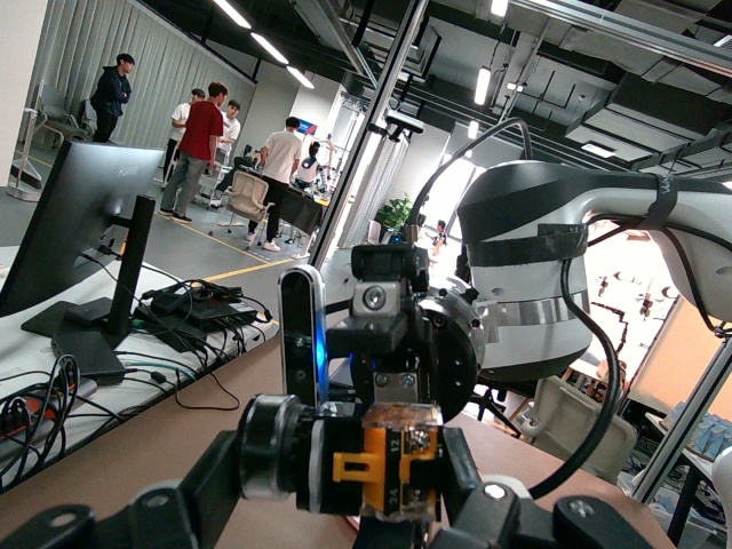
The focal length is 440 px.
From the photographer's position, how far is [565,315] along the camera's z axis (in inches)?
14.48

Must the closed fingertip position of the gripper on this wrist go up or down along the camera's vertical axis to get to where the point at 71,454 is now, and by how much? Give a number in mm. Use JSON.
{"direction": "down", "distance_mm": 206}

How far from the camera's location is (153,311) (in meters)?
1.184

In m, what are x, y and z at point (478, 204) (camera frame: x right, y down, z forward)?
(0.095, -0.066, 0.388)

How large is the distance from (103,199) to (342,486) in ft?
3.202

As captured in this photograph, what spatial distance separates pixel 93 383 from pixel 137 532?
0.875 metres

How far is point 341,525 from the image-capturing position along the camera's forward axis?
75.4cm

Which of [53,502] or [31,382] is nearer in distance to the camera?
[53,502]

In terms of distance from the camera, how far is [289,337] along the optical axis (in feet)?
0.772

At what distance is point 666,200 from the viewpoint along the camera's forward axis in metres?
0.402

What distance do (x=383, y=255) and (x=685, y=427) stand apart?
1.314 metres

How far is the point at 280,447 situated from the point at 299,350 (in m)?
0.104

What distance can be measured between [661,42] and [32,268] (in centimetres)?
146.1

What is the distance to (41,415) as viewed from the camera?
644mm

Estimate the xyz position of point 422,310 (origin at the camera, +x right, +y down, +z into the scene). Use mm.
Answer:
(32, 19, 265)

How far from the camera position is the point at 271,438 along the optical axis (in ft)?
0.434

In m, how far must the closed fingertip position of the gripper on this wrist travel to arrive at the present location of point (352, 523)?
0.707

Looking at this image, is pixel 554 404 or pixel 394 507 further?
pixel 554 404

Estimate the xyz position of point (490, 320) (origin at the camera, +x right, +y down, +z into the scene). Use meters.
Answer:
(0.103, 0.035, 0.379)

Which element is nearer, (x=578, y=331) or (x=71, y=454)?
(x=578, y=331)

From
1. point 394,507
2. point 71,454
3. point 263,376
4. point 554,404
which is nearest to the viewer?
point 394,507

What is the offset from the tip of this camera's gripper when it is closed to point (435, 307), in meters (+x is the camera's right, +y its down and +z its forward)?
(0.053, -0.044, 0.129)

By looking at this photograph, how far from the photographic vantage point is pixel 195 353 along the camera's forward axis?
3.648ft

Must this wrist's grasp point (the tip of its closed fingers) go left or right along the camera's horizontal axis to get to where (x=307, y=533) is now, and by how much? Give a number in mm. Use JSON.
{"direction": "left", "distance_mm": 90}

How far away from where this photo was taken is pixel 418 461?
0.423ft

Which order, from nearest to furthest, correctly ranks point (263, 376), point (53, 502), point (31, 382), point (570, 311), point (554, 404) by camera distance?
point (570, 311), point (53, 502), point (31, 382), point (263, 376), point (554, 404)

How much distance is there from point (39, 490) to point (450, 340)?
63.7cm
